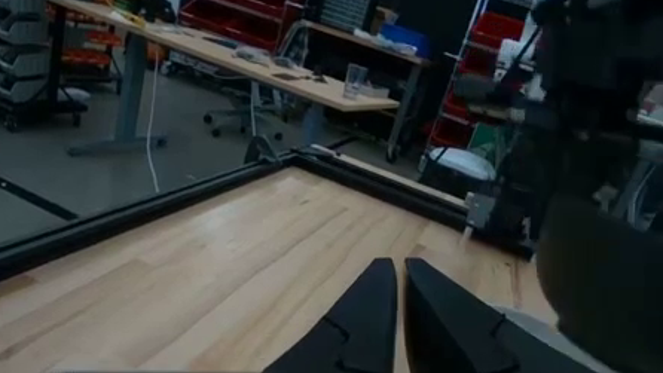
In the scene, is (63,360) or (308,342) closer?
(308,342)

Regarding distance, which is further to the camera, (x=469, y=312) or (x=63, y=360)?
(x=63, y=360)

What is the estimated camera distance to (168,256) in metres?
0.467

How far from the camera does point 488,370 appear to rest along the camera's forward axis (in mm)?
58

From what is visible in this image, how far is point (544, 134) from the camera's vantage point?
1.055ft

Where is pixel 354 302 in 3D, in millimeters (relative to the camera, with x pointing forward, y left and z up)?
(82, -4, -20)

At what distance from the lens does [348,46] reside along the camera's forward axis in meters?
4.313

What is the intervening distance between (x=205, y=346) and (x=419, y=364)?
0.308 m

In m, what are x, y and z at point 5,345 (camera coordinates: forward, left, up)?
(0.314, 0.207, -0.102)

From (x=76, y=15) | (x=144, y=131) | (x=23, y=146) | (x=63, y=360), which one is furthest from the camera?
(x=144, y=131)

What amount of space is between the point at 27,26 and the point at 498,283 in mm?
3188

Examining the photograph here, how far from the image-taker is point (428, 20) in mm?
4415

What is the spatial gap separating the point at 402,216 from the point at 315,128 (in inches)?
72.56

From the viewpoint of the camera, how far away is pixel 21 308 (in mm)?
348

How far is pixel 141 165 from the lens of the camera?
2913 millimetres

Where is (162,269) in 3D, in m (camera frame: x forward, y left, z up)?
(0.442, 0.152, -0.076)

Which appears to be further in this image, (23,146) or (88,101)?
(88,101)

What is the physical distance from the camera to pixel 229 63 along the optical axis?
2.326 m

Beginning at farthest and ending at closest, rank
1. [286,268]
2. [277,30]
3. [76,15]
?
[277,30] → [76,15] → [286,268]

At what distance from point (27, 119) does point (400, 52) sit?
2.781 metres

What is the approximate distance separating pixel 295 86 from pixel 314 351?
2.195 metres

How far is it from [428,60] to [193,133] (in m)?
2.079

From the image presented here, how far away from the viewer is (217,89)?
5274mm
